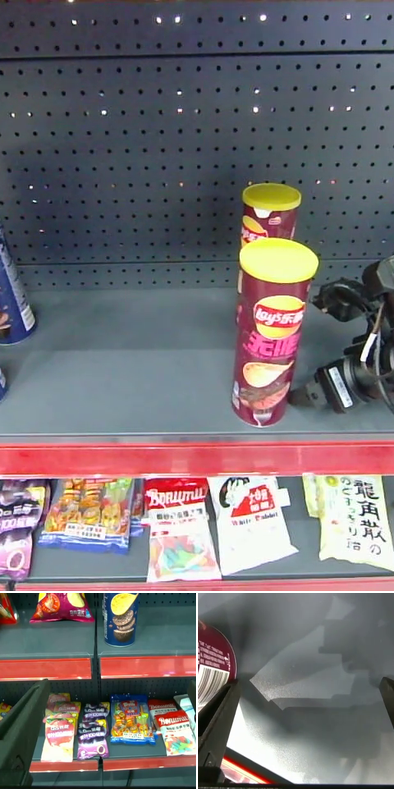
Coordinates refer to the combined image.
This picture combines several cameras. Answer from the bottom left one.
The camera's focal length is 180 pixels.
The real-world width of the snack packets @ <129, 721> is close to 6 inches.
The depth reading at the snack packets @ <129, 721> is 27 inches.
